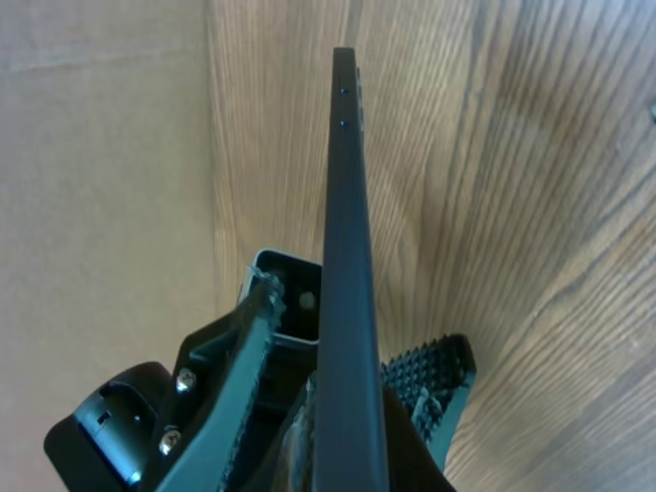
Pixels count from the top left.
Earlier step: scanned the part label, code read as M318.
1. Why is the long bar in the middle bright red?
It isn't red; the long bar is a dark blue-grey or black.
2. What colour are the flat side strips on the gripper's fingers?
They're a muted teal green.
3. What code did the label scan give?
M318
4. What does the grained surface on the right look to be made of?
It looks like wood, or a wood-effect laminate.
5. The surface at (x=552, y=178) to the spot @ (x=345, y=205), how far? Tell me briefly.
219 mm or so.
